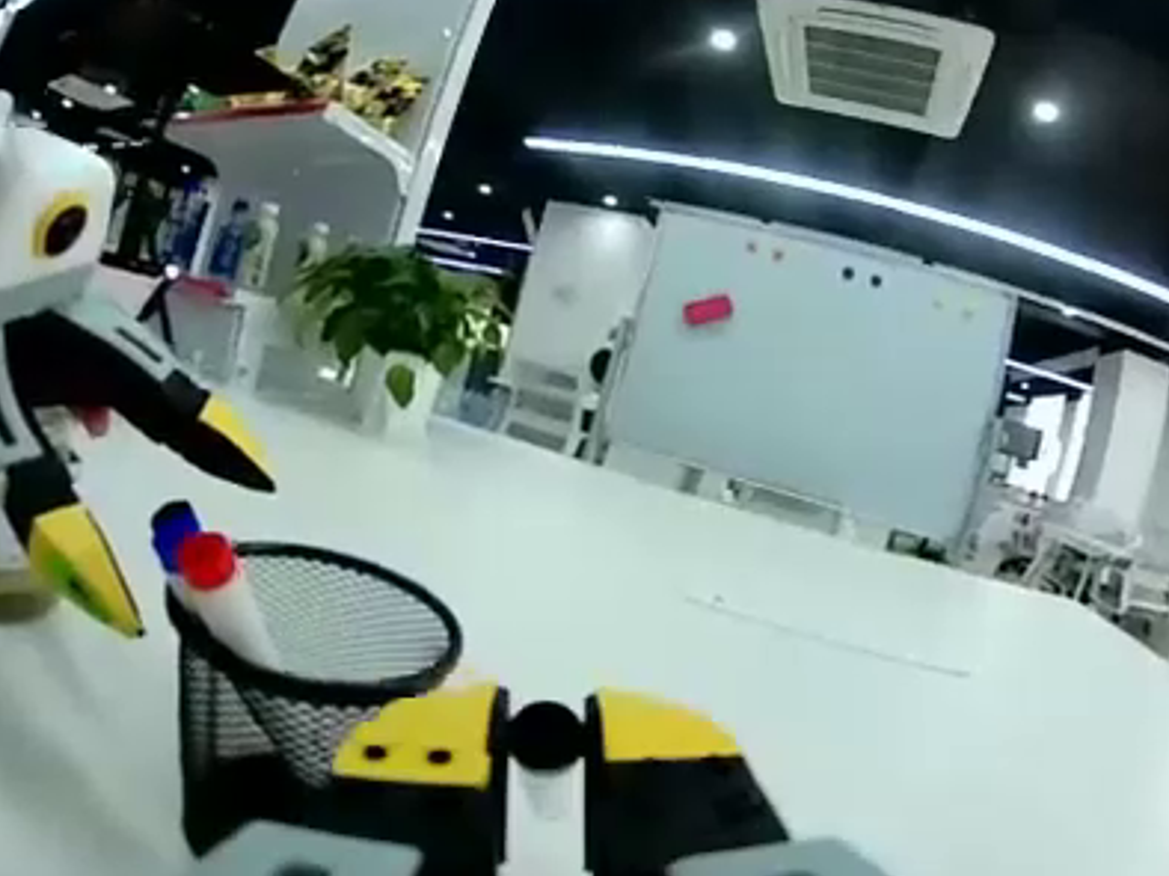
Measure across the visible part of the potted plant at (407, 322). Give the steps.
Physical span: about 27.0 cm
Opposite edges: (342, 361), (483, 279)
Span in pixels = sqrt((483 - 342)^2 + (361 - 279)^2) = 163 px
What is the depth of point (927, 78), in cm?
202.9
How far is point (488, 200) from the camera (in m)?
5.68
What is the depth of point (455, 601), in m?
0.42
